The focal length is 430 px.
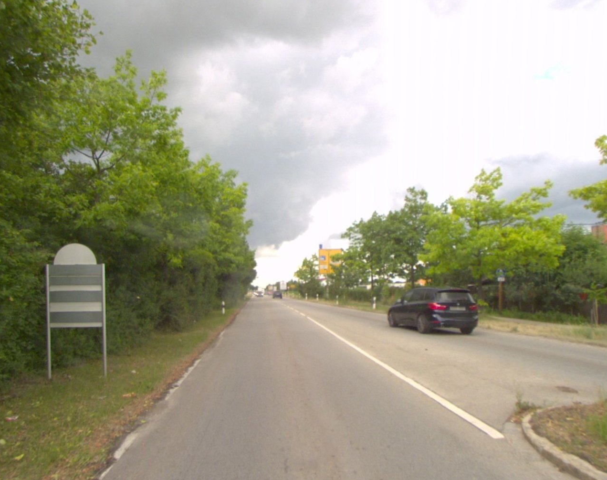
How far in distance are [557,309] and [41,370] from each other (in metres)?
24.1

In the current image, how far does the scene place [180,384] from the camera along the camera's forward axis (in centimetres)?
777

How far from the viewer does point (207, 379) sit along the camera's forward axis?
814 cm

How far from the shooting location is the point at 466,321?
12.9 meters

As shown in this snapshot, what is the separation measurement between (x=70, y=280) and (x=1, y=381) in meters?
2.05

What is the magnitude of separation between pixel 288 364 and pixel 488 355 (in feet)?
16.7

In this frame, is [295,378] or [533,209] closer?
[295,378]

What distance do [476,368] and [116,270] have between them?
9317mm

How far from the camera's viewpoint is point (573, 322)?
21.4 m

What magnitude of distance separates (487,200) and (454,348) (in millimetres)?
10931

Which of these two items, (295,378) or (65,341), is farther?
(65,341)

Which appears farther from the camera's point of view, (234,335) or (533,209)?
(533,209)

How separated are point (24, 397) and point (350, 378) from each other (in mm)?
5811

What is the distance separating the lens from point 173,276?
20306mm

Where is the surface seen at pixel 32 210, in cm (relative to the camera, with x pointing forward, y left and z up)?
(679, 427, 43)

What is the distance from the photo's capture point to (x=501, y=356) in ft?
34.9

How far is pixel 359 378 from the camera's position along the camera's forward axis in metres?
8.07

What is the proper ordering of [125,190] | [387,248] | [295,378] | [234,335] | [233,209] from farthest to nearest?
[387,248] > [233,209] > [234,335] > [125,190] > [295,378]

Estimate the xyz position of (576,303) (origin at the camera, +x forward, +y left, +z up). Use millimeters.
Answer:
(21454, -13325, -3177)

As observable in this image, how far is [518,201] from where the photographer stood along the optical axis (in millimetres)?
20058

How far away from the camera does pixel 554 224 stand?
19701 mm

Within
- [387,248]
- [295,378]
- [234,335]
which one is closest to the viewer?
[295,378]

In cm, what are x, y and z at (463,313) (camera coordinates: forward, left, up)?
(1297, -476, -223)
